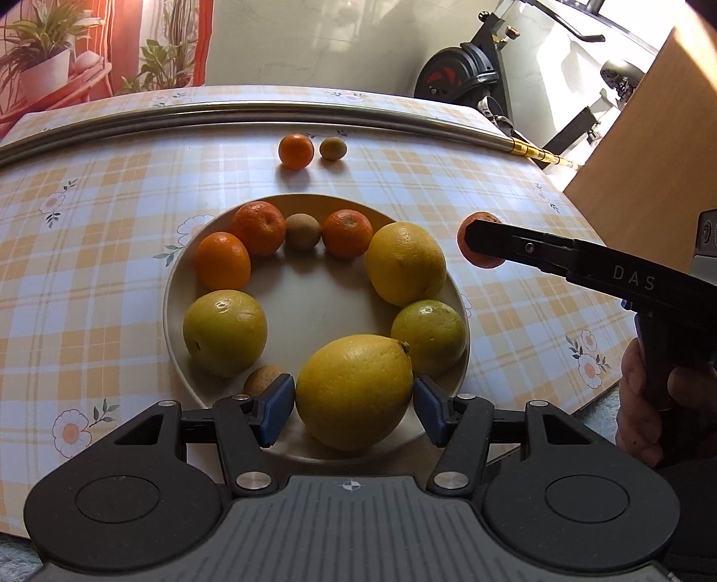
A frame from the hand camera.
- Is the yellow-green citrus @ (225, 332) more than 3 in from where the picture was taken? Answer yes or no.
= yes
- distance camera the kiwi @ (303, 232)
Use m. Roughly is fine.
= 0.24
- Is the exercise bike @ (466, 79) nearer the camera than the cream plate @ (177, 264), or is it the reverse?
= cream plate
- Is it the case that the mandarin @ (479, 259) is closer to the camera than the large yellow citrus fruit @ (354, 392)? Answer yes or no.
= no
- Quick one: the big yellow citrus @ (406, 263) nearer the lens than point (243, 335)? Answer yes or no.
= no
